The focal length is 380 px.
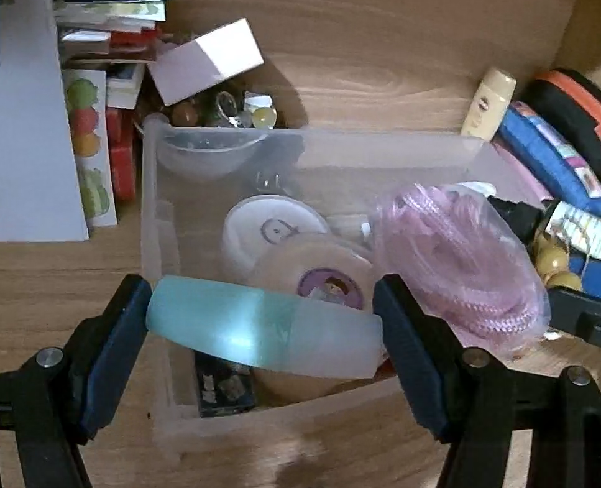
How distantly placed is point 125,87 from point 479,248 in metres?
0.195

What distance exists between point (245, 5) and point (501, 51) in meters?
0.308

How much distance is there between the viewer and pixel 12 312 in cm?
17.4

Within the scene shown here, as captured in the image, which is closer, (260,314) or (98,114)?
(260,314)

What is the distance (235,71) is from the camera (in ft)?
0.741

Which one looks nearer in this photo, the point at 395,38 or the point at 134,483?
the point at 134,483

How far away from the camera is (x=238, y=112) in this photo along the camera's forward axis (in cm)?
25.2

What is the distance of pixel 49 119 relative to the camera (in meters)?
0.156

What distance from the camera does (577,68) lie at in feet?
1.212

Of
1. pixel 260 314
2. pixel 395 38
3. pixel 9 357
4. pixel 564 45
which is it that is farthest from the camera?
pixel 564 45

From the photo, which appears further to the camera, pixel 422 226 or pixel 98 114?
pixel 98 114

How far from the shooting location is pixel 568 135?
1.147ft

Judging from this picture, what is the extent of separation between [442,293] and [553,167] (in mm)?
308

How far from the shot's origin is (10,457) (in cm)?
12.5

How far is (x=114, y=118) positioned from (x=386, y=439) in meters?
0.234

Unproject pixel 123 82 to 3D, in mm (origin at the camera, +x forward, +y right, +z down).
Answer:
(179, -97, -86)

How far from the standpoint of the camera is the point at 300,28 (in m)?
0.288

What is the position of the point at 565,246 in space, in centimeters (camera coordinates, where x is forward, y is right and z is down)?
(16.7, 14.0, 0.7)

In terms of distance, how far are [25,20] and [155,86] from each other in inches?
4.56

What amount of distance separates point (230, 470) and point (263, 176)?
7.20 inches

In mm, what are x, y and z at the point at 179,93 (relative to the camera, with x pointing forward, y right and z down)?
(223, -77, -96)

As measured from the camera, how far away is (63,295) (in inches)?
7.61

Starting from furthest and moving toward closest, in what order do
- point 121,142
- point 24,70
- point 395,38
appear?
point 395,38, point 121,142, point 24,70
